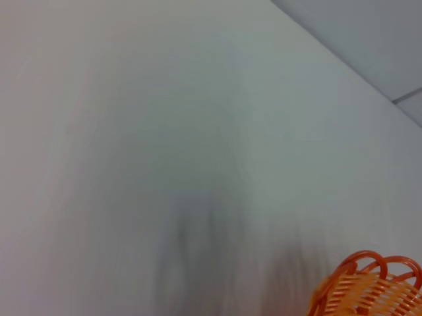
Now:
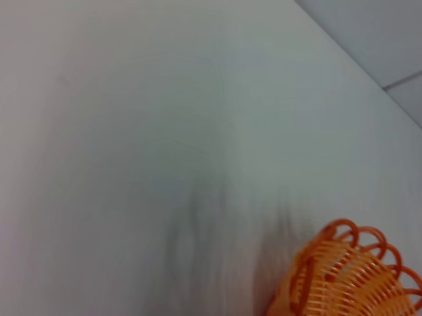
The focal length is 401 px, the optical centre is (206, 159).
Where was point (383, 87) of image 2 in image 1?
[392, 101]
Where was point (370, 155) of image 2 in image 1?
[382, 172]
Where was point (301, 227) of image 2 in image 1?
[313, 253]
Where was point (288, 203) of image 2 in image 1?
[298, 230]
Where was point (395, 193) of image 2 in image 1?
[410, 208]
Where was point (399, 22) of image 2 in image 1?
[404, 38]
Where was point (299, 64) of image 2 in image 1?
[303, 88]
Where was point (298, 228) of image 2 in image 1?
[309, 255]
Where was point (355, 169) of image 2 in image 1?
[367, 188]
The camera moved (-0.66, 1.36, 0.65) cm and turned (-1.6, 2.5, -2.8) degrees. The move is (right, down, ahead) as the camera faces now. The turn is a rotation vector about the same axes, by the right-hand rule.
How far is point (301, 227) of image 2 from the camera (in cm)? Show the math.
In image 1: (313, 253)
Lens distortion: small
With the camera's turn undone = (313, 253) rotated by (1.6, -2.5, 2.8) degrees = (290, 245)
Shift in y = 245 - 227 = 18 px
Pixels from centre = 245 - 159 = 86 px
Depth = (focal length × move down - pixels from centre × move ahead) / shift = (401 × 1.36 - 86 × 0.65) / 18 = (545.36 - 55.9) / 18 = 489.46 / 18 = 27.2 cm
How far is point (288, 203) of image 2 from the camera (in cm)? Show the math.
In image 1: (298, 230)
Lens distortion: small
With the camera's turn undone = (298, 230) rotated by (1.6, -2.5, 2.8) degrees = (276, 222)
Shift in y = 222 - 203 = 19 px
Pixels from centre = 222 - 159 = 63 px
Depth = (focal length × move down - pixels from centre × move ahead) / shift = (401 × 1.36 - 63 × 0.65) / 19 = (545.36 - 40.95) / 19 = 504.41 / 19 = 26.5 cm
